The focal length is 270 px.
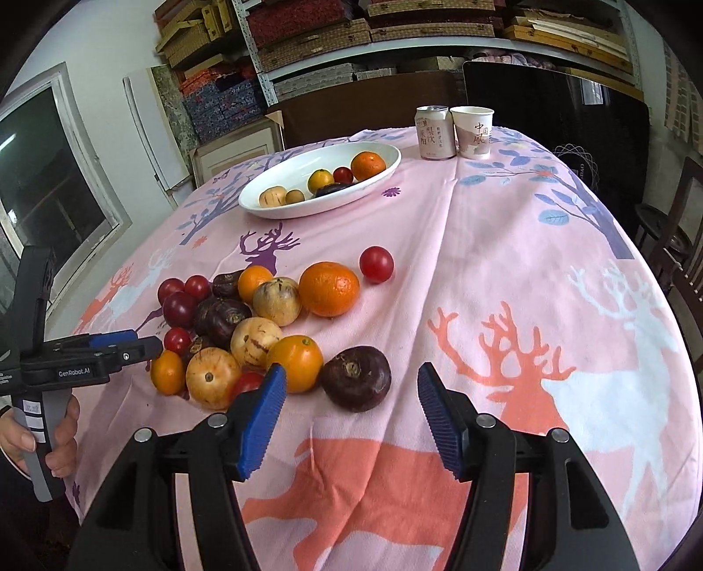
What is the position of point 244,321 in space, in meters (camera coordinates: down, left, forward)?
(0.016, 0.080, 0.188)

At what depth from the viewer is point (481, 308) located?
17.9 cm

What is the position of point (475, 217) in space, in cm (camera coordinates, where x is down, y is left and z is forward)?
(-8.6, -12.8, 25.5)

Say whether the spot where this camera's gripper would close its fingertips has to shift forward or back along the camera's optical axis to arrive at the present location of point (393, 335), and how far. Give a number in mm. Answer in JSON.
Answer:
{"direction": "forward", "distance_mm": 55}

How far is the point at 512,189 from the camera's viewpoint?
0.898 ft

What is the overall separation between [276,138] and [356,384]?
1.320 m

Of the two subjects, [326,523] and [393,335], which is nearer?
[326,523]

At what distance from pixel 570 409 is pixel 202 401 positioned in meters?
0.240

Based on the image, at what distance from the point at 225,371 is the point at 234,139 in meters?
1.433

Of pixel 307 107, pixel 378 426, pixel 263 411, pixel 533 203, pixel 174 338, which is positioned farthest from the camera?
pixel 307 107

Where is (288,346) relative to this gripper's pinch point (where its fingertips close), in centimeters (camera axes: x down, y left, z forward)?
(-0.8, 4.1, 3.0)

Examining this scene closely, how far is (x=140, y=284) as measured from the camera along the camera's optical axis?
0.349 m

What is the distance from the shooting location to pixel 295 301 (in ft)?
0.658

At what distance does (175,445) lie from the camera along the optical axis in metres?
0.064

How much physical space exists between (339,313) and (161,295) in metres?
0.215

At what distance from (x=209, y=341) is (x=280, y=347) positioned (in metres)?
0.086

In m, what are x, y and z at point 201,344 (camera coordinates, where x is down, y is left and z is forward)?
(0.038, 0.126, 0.198)

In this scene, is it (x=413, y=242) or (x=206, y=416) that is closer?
(x=206, y=416)

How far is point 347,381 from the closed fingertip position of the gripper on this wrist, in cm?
2.4

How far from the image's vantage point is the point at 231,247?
334 mm

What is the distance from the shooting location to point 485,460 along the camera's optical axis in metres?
0.057

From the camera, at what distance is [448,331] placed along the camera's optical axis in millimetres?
174

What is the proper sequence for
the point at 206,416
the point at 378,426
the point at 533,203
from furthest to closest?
the point at 533,203 → the point at 206,416 → the point at 378,426

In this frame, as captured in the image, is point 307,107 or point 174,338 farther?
point 307,107

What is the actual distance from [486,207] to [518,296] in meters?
0.131

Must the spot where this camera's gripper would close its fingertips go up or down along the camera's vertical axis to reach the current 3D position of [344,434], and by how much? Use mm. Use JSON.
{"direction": "down", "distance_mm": 43}

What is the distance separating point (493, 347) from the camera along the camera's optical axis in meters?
0.159
